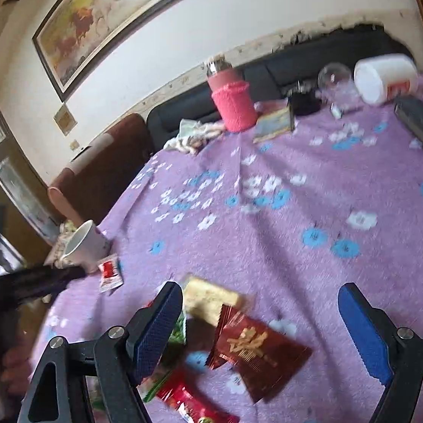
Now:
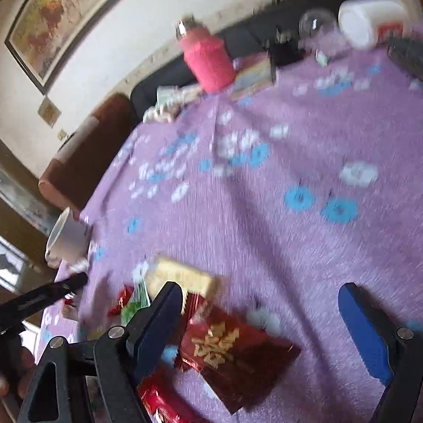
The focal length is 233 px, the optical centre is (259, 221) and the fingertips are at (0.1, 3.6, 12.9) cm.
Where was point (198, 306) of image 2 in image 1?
[231, 314]
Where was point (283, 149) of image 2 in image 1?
[301, 196]
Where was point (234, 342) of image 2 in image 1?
[263, 341]
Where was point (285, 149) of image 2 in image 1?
[304, 195]
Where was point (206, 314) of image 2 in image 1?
[238, 321]
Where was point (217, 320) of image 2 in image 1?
[248, 325]
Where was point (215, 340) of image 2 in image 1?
[247, 340]
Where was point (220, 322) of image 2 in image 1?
[251, 327]
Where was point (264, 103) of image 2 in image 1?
[284, 151]
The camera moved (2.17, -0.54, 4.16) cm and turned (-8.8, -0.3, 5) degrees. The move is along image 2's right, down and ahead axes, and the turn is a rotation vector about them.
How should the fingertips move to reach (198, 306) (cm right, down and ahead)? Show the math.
Same point in image 1: (231, 314)
Lens distortion: small
Without the rotation = (231, 314) rotated by (8.8, 0.3, -5) degrees = (240, 277)
Disparity in x = 240 - 198 = 42 px
Pixels from centre = 240 - 259 = -19 px
Depth = (focal length * move right - pixels from centre * move ahead) / disparity = (233 * 2.17 - (-19) * 4.16) / 42 = (505.61 - (-79.04)) / 42 = 584.65 / 42 = 13.9 cm
Right of the camera ≈ -3.9 cm
Down from the camera ≈ 5.4 cm
From the fingertips = (right, down, depth) - fingertips = (-3.9, 5.4, 13.9) - (0.1, 3.6, 12.9) = (-4.0, 1.8, 1.0) cm
Between the fingers? no
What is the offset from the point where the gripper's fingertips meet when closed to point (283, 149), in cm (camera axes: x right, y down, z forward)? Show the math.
Same point in image 1: (301, 196)
Lens distortion: small
Without the rotation = (301, 196) rotated by (8.8, 0.3, -5) degrees = (300, 155)
Disparity in x = 300 - 283 = 17 px
Pixels from centre = 300 - 259 = 41 px
Depth = (focal length * move right - pixels from centre * move ahead) / disparity = (233 * 2.17 - 41 * 4.16) / 17 = (505.61 - 170.56) / 17 = 335.05 / 17 = 19.7 cm
Right of the camera ≈ 2.1 cm
Down from the camera ≈ -6.3 cm
From the fingertips = (right, down, depth) - fingertips = (2.1, -6.3, 19.7) - (0.1, 3.6, 12.9) = (2.0, -9.9, 6.8) cm
Between the fingers? no
